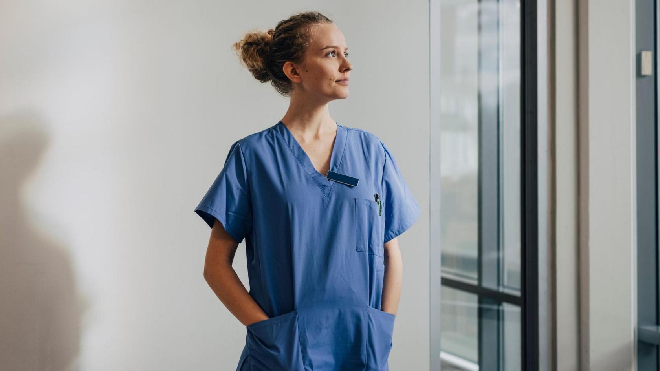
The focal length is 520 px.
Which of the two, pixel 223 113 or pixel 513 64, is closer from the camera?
pixel 223 113

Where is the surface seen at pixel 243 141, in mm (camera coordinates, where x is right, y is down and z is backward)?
(-189, -95, -1140)

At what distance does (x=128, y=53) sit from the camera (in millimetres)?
1465

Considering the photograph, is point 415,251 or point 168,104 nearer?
point 168,104

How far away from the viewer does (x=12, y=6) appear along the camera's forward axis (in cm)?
136

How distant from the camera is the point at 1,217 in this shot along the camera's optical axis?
52.8 inches

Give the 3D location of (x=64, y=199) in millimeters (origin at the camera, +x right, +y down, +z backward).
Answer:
(-712, 37, -1398)

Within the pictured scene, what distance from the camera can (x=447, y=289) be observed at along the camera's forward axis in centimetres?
214

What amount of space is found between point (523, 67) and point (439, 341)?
1165mm

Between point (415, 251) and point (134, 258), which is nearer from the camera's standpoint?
point (134, 258)

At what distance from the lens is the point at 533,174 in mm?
2125

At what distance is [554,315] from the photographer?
82.5 inches

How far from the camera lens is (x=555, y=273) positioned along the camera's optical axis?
2096mm

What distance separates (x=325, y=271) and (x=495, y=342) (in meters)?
1.43

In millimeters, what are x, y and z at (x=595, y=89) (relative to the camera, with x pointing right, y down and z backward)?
(1058, -382, -2074)

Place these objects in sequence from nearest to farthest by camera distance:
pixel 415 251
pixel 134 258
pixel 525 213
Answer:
pixel 134 258, pixel 415 251, pixel 525 213

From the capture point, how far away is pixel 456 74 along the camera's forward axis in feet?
6.87

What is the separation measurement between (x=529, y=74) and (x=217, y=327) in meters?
1.57

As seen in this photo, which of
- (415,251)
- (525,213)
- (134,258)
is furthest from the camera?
(525,213)

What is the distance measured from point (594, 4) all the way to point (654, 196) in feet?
2.67

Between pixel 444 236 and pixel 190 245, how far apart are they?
1.01 metres

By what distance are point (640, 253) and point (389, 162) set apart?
1.46 metres

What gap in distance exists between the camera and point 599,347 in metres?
2.07
